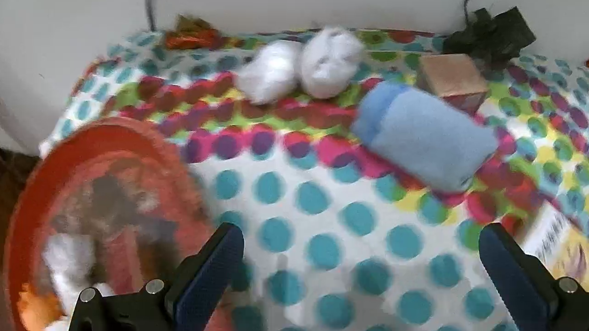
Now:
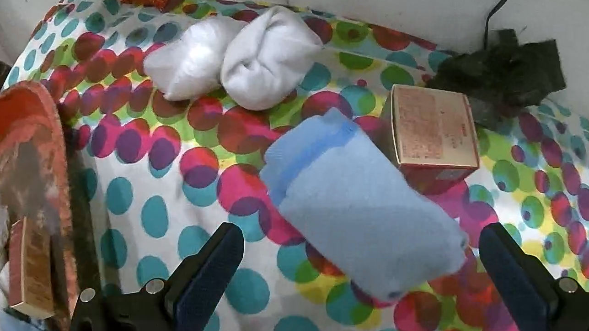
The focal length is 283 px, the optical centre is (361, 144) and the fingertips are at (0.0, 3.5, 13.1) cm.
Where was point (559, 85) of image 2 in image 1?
[530, 38]
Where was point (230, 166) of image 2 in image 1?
[323, 137]
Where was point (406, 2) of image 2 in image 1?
[407, 7]
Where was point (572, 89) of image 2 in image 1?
[542, 39]
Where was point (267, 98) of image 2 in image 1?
[339, 85]
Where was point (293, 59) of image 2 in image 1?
[352, 55]
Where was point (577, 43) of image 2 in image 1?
[533, 3]
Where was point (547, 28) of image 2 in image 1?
[508, 0]
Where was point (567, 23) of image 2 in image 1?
out of view
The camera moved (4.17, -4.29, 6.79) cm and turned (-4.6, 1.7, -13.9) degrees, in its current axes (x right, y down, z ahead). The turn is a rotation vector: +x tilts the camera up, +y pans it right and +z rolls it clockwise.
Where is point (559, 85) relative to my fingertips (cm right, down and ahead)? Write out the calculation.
In image 1: (530, 38)
Lens distortion: too large to triangulate
Depth by eye ≈ 20.6 cm
Right of the camera ≈ 17.9 cm
Down from the camera ≈ -5.4 cm
Offset = (right, down, depth) - fingertips = (17.9, -5.4, 20.6) - (0.0, 3.5, 13.1) = (17.9, -8.9, 7.5) cm
Between the fingers? no
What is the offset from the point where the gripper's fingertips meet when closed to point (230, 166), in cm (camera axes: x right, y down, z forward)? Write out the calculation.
In image 1: (323, 137)
Lens distortion: too large to triangulate
Depth by eye ≈ 14.9 cm
Right of the camera ≈ -7.5 cm
Down from the camera ≈ 1.2 cm
Offset = (right, down, depth) - fingertips = (-7.5, 1.2, 14.9) - (0.0, 3.5, 13.1) = (-7.5, -2.3, 1.8) cm
Between the fingers? no
